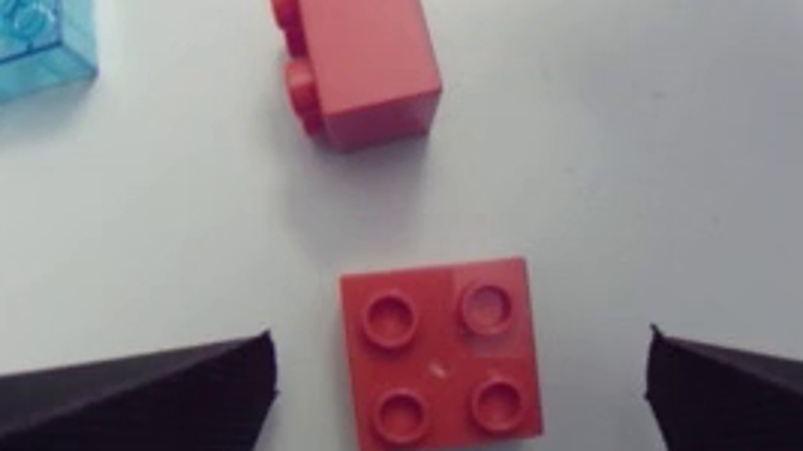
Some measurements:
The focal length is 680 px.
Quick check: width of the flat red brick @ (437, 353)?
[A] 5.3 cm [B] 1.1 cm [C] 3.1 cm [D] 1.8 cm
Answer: [C]
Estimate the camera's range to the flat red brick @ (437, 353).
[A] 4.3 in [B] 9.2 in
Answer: [A]
